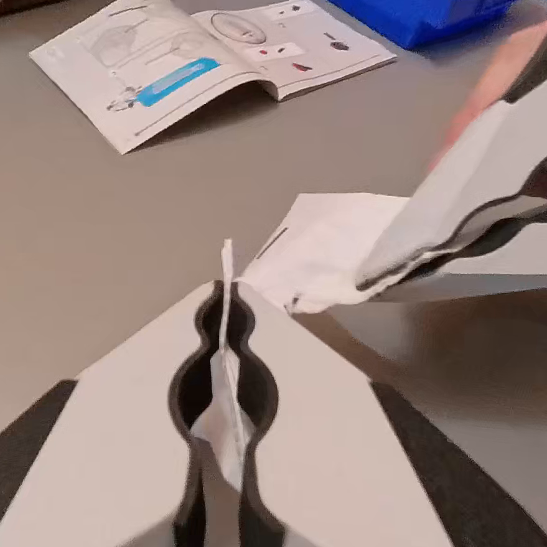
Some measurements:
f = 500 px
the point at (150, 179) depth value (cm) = 27.4
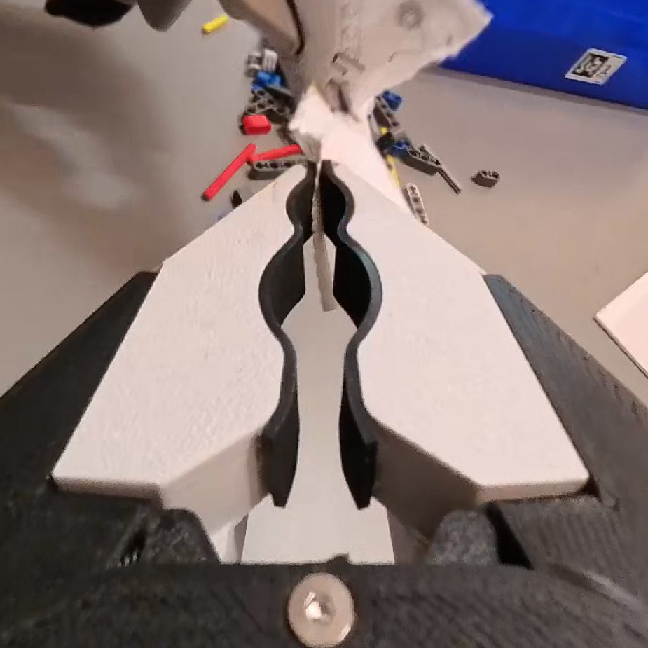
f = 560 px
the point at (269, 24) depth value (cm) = 15.6
